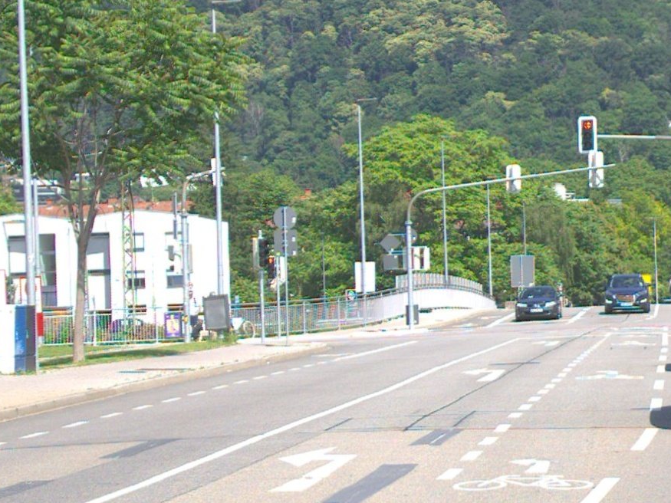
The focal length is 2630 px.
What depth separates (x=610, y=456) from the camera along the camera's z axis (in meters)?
20.5

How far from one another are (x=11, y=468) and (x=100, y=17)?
3260 cm

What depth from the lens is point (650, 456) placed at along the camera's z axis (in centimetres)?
2064

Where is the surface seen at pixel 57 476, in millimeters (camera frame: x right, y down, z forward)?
(-2175, 1744, 20552)

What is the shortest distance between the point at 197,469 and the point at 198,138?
33842 millimetres

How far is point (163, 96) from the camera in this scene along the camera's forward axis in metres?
53.7

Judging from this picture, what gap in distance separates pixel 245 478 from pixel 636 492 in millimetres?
3251

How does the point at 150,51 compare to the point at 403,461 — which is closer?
the point at 403,461

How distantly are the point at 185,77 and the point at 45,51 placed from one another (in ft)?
24.2

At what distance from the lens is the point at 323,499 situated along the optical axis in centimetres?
1720

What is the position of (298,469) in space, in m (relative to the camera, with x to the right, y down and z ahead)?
(-0.28, 1.65, 19.93)

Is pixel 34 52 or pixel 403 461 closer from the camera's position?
pixel 403 461

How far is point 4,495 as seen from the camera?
18964 mm

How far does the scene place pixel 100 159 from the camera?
55648 millimetres

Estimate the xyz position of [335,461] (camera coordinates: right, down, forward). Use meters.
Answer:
(0.00, 1.64, 20.71)

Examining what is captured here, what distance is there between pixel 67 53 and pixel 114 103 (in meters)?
1.44

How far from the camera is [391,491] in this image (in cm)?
1777

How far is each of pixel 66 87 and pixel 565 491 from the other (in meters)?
36.4

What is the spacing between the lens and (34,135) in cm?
5509

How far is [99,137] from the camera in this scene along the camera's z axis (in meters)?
55.1
